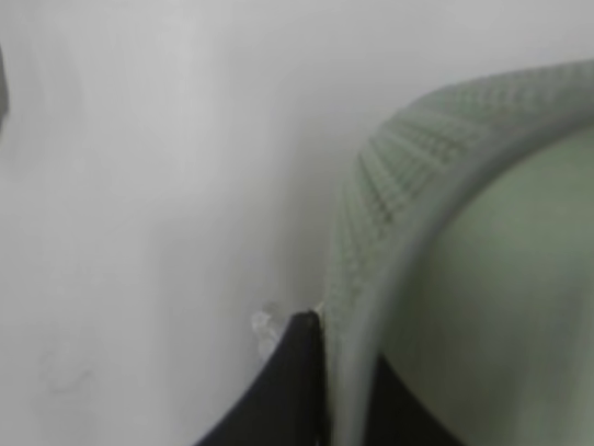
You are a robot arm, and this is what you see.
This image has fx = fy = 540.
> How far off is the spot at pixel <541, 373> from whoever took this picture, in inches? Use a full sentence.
The range from the camera to the spot at pixel <541, 373> is 6.0 inches.
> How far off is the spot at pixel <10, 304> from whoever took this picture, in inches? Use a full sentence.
The range from the camera to the spot at pixel <10, 304> is 8.3 inches.
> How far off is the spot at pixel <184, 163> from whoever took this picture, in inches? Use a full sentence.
The range from the camera to the spot at pixel <184, 163> is 7.8 inches.
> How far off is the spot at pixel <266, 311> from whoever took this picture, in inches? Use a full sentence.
The range from the camera to the spot at pixel <266, 311> is 8.5 inches.
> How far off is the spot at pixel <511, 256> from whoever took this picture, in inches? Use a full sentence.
The range from the camera to the spot at pixel <511, 256> is 5.7 inches.
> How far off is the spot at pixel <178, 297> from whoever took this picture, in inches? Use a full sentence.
The range from the camera to the spot at pixel <178, 297> is 8.3 inches.
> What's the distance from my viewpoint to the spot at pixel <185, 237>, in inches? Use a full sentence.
Seen from the camera, the spot at pixel <185, 237> lies at a depth of 8.1 inches.
